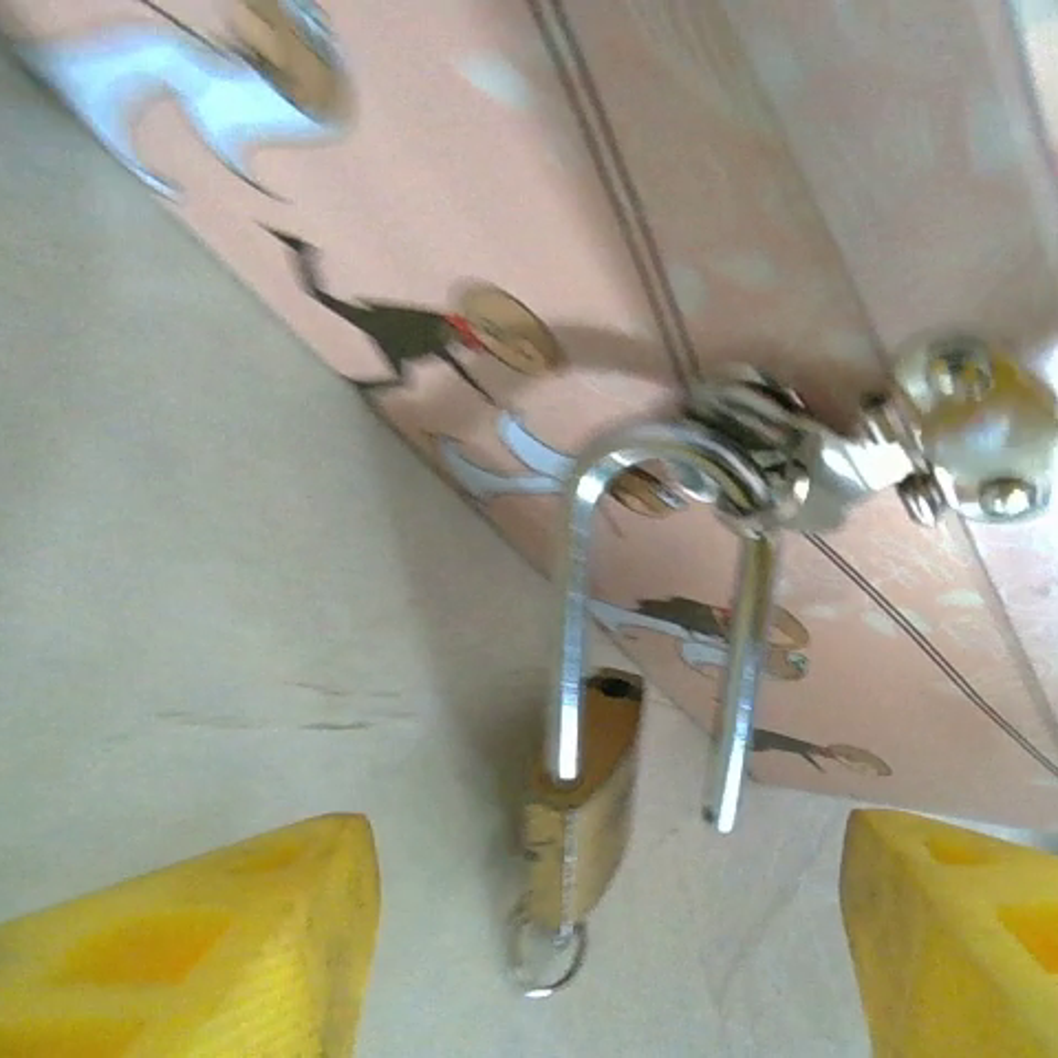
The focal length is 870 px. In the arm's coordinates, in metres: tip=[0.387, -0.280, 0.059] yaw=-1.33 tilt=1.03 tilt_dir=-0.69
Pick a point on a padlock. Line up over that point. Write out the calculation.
Padlock: pixel (580, 805)
Going straight down, the gripper lands at: (380, 811)
Gap right in the image ≈ 0.016 m
Gap up in the image ≈ 0.001 m
Image right, in the arm's axes = (cos(yaw), sin(yaw)) = (cos(-1.33), sin(-1.33)) = (0.238, -0.971)
Image up, in the arm's axes = (-sin(yaw), cos(yaw)) = (0.971, 0.238)
Move = gap right * image right + gap up * image up = 0.016 * (0.238, -0.971) + 0.001 * (0.971, 0.238) = (0.005, -0.015) m
New position = tip + move = (0.387, -0.280) + (0.005, -0.015) = (0.392, -0.295) m
Length of the move = sqrt(0.005^2 + (-0.015)^2) = 0.016 m
Lined up before moving (within 0.02 m)? 0.016 < 0.02, so yes
